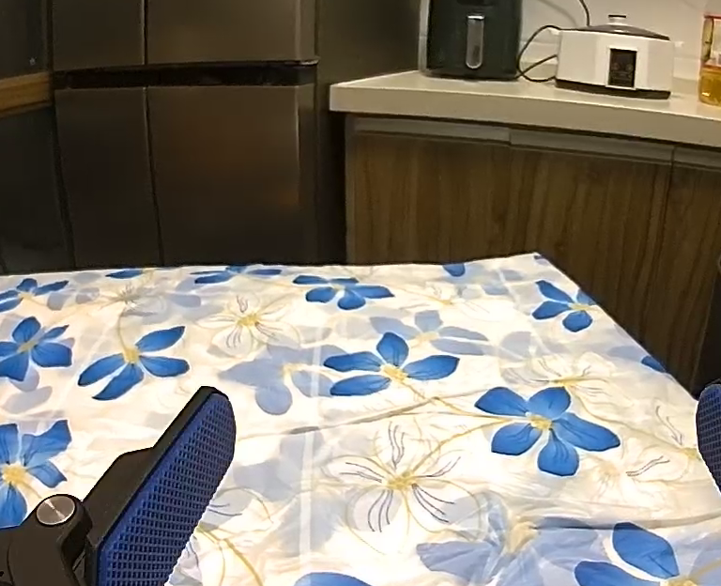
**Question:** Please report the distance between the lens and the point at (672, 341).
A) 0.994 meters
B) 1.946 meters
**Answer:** A) 0.994 meters

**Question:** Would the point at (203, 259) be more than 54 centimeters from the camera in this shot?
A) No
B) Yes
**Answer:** B) Yes

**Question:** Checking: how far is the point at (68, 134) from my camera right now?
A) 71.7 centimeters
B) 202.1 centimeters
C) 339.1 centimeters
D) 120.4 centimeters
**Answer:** D) 120.4 centimeters

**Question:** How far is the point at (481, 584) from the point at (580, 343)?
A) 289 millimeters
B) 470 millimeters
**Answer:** A) 289 millimeters

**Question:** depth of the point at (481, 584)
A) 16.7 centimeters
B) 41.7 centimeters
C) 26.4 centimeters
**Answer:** C) 26.4 centimeters

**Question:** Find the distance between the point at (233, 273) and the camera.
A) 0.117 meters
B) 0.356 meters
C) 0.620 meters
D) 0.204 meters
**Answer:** C) 0.620 meters

